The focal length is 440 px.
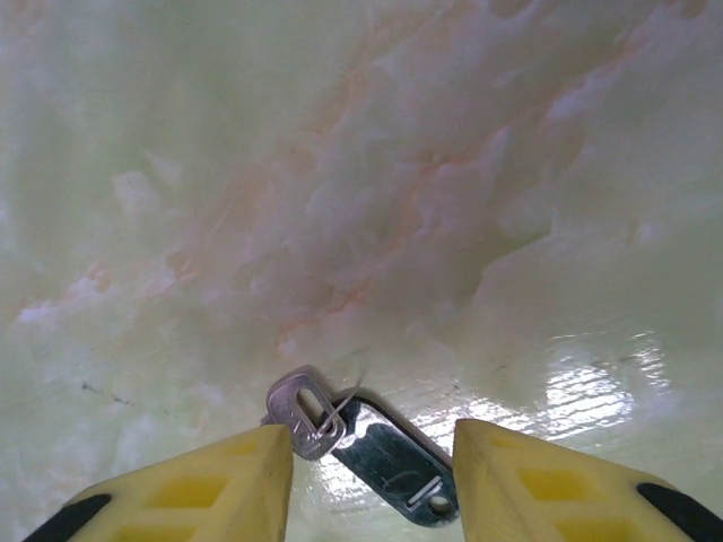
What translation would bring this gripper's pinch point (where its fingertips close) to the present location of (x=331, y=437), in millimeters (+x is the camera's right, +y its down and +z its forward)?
(-12, 13, 38)

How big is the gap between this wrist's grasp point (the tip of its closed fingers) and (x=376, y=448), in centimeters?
3.9

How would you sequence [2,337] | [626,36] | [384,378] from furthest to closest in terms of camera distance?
[2,337], [384,378], [626,36]

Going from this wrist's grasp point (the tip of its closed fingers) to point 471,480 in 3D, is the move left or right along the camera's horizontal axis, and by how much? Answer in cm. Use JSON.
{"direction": "right", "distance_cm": 1.8}

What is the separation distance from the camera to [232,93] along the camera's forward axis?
0.400ft

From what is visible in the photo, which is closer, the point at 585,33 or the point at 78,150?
the point at 585,33

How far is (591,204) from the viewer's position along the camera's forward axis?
108 millimetres

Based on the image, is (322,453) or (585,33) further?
(322,453)

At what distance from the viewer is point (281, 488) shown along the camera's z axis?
0.280 feet

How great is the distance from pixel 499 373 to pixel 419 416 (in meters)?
0.03

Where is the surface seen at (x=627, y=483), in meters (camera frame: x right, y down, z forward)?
(0.039, 0.031, 0.064)

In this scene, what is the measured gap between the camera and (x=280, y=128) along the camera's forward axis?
0.396 ft

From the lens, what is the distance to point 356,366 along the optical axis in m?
0.13

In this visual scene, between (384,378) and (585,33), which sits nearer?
(585,33)

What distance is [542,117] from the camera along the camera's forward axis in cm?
10.7

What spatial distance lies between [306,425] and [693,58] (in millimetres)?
136

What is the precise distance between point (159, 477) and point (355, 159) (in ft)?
0.28

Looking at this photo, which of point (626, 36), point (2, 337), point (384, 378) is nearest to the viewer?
point (626, 36)

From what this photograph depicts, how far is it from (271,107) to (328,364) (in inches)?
2.92

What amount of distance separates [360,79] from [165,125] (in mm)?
59

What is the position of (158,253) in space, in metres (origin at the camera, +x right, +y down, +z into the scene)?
(-0.063, -0.006, 0.135)

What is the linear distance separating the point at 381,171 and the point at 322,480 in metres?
0.10

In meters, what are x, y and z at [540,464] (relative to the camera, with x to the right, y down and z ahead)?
(0.029, 0.031, 0.071)

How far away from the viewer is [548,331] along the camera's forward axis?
11.5 centimetres

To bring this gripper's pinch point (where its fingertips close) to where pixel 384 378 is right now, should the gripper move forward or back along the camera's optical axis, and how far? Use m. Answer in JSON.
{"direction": "forward", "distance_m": 0.034}

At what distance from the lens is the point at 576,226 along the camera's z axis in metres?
0.11

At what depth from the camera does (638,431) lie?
11.5 centimetres
